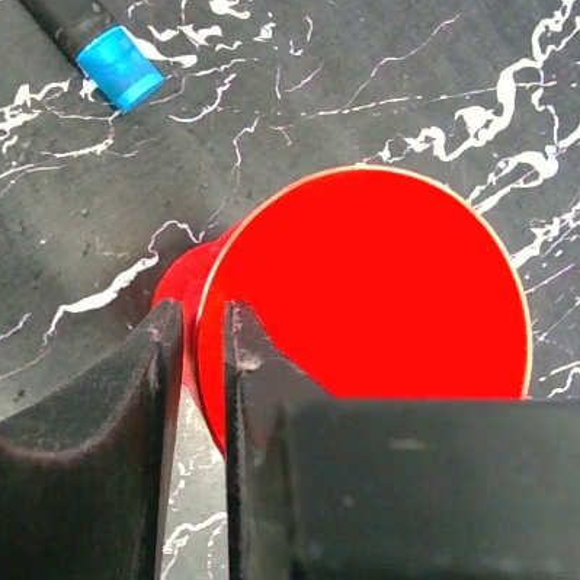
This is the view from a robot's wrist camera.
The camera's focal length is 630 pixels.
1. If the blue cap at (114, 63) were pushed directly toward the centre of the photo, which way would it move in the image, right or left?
right
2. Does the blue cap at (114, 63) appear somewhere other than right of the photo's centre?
yes
